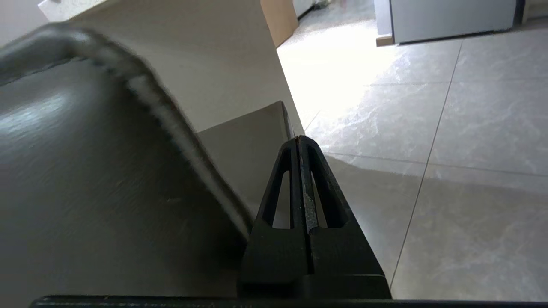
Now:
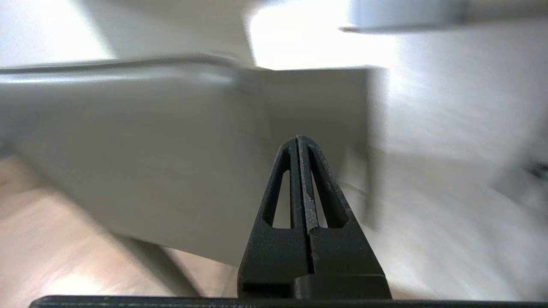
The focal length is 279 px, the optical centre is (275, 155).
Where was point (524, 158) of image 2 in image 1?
out of view
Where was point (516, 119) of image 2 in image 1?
out of view
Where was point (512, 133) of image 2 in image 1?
out of view
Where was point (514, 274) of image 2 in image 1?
out of view
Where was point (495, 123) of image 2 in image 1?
out of view
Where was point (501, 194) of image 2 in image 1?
out of view
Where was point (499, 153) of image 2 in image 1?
out of view
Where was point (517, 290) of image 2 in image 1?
out of view
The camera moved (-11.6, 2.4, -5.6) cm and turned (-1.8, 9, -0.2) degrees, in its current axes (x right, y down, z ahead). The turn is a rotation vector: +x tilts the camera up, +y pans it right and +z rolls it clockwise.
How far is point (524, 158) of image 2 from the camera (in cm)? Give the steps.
In image 1: out of view, so can't triangulate
Estimated depth ≈ 99.2 cm
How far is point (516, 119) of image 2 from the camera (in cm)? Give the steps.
In image 1: out of view, so can't triangulate
Estimated depth ≈ 114.6 cm
